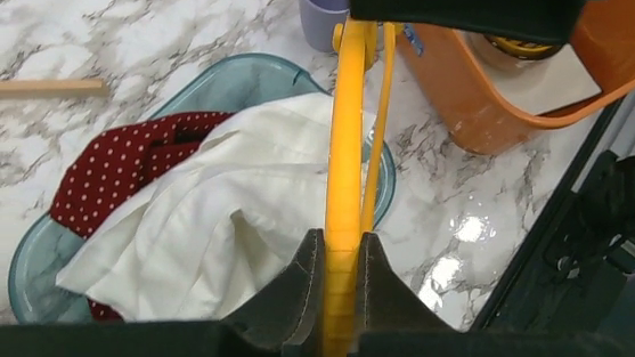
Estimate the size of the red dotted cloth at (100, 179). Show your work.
True size ~ 15.2 cm
Edges: (52, 218), (184, 113)
Size in pixels = sqrt((184 - 52)**2 + (218 - 113)**2) = 169 px
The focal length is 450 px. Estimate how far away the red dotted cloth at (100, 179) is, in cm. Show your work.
Depth = focal length * true size / size in pixels = 450 * 15.2 / 169 = 40.5 cm
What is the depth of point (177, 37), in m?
0.579
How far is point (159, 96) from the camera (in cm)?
55.4
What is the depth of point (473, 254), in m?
0.574
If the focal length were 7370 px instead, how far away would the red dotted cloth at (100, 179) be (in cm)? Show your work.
Depth = focal length * true size / size in pixels = 7370 * 15.2 / 169 = 662.9 cm
